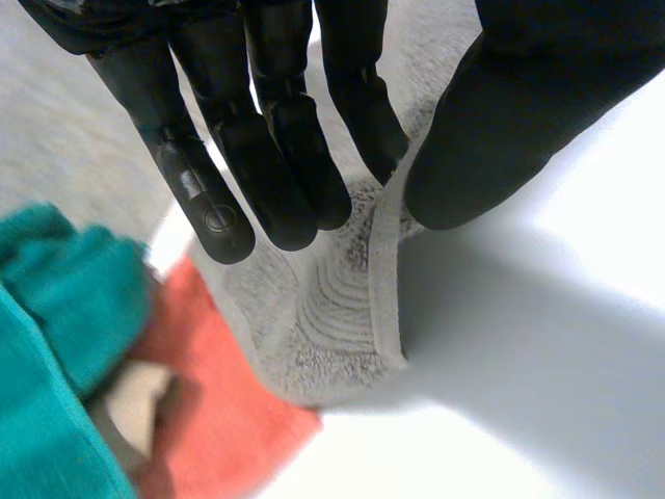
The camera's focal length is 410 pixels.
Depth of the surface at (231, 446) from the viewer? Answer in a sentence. Measured from the camera, the surface at (231, 446) is 24.8 cm away.
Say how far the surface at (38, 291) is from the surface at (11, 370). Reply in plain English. Straight-line distance, the surface at (38, 291) to the surface at (11, 370): 6.1 cm.
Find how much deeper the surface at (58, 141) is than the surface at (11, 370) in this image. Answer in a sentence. How much farther the surface at (58, 141) is than the surface at (11, 370) from the camera: 33.0 cm.
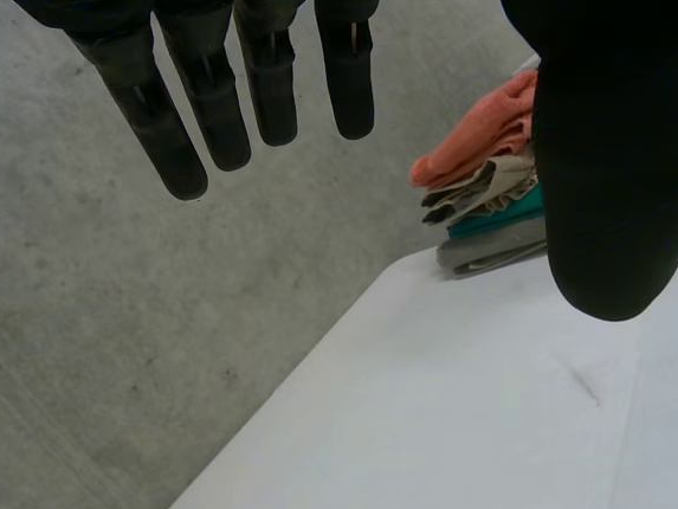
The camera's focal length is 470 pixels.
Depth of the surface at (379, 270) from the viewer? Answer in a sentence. Measured from the camera, the surface at (379, 270) is 98.2 cm away.
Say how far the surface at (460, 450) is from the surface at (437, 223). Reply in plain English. Straight-line distance, the surface at (460, 450) to the surface at (437, 223): 35.5 cm.
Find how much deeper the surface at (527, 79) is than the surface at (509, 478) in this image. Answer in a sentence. How much farther the surface at (527, 79) is than the surface at (509, 478) from the camera: 26.5 cm.
